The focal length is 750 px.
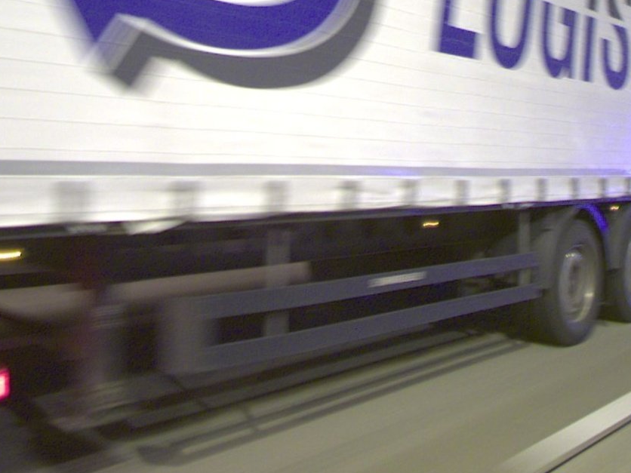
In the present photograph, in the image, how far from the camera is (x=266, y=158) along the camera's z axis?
3.30m

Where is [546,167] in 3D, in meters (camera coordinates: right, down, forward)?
(1.55, -0.47, 5.53)

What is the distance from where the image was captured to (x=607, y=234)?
6.65 m

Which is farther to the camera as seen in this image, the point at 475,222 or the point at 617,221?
the point at 617,221

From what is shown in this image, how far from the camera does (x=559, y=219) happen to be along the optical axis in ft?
20.3

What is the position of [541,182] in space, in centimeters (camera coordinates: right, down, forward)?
(152, -38, 556)

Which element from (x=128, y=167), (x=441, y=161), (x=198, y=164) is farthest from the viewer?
(x=441, y=161)

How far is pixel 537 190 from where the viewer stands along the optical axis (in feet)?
18.2

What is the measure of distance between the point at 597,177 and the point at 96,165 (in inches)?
182

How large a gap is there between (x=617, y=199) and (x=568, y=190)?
5.09ft

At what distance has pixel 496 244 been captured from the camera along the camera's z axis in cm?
637

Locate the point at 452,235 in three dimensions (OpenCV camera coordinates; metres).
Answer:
(0.97, -0.02, 5.84)

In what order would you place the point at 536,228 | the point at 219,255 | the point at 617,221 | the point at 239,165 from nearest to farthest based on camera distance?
the point at 239,165 < the point at 536,228 < the point at 219,255 < the point at 617,221

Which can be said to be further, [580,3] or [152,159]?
[580,3]

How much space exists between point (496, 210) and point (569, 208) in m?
0.54

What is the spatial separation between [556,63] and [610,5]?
44.4 inches

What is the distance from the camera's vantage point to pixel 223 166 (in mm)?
3130

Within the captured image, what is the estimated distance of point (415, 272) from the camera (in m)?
8.74

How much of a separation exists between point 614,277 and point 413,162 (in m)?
3.40

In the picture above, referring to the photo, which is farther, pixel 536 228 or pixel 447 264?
pixel 447 264

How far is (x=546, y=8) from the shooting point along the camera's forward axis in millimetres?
5512

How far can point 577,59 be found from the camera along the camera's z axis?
5.93 metres

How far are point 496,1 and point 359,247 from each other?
2.95 m
